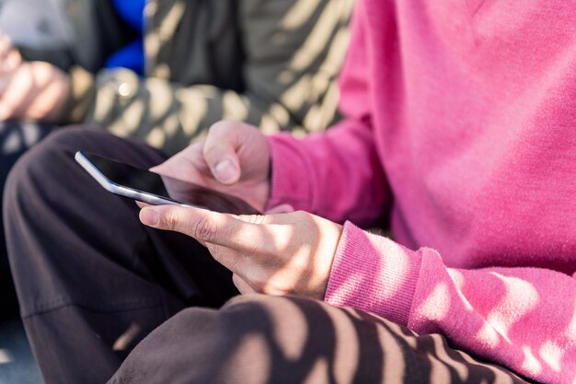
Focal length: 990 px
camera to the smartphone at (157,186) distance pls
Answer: Approximately 68.5 cm.
